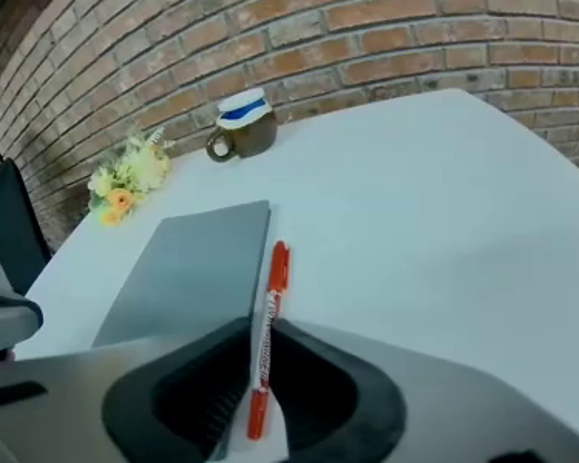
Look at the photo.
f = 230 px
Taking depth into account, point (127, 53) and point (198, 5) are twenty-two centimetres apart.
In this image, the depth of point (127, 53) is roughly thirty-nine centimetres.
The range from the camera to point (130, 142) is thirty-six centimetres.
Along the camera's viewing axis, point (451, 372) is thirteen centimetres out.
